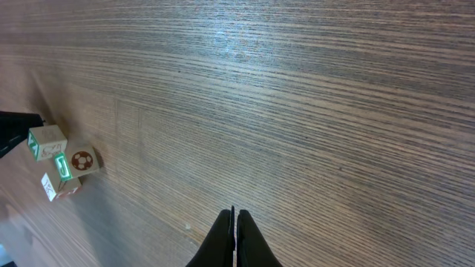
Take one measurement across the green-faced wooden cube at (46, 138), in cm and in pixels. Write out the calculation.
Real size ≈ 3.9 cm
Edges: (44, 127), (50, 157)
Apparent size = sqrt((50 - 44)^2 + (157 - 127)^2) = 31 px
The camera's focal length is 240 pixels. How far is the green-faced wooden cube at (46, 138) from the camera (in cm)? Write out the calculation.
Depth = focal length * real size / apparent size = 240 * 3.9 / 31 = 30.2 cm
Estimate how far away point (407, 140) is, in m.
0.113
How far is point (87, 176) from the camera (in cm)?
29.2
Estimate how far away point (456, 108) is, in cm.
10.2
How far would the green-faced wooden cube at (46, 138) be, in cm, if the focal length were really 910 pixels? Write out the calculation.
Depth = focal length * real size / apparent size = 910 * 3.9 / 31 = 114.5 cm
